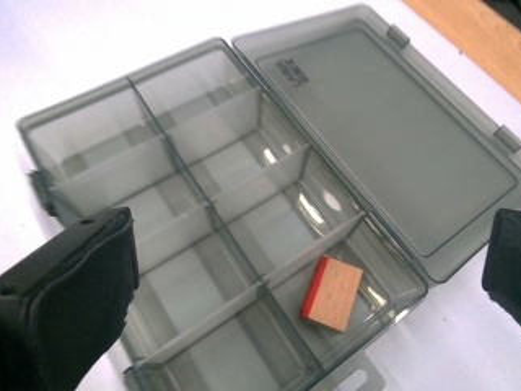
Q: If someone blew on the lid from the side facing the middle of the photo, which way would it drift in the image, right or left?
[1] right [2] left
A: 1
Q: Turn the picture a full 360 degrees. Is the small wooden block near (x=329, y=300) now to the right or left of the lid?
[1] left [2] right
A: 1
